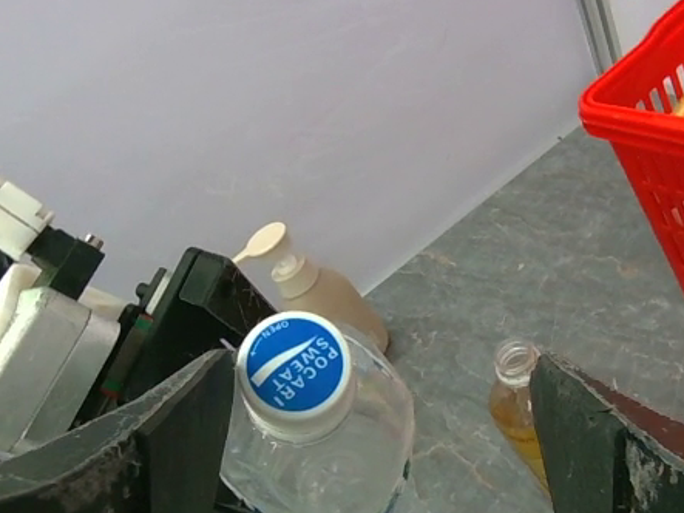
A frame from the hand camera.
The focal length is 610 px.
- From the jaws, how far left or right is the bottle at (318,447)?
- 19 millimetres to the left.
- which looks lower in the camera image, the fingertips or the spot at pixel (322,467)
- The spot at pixel (322,467).
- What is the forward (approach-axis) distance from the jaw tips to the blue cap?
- 8 millimetres.
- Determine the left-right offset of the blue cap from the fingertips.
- 23 millimetres to the left.
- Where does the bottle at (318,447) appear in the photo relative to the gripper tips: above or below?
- Below.
